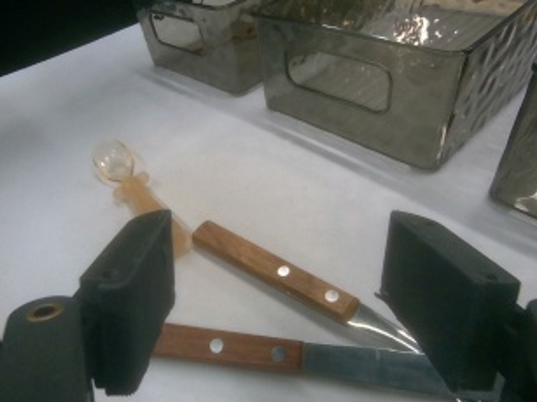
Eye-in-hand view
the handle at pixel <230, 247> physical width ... 0.5 in
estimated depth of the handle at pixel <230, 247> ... 8.1 in
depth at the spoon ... 11.8 in
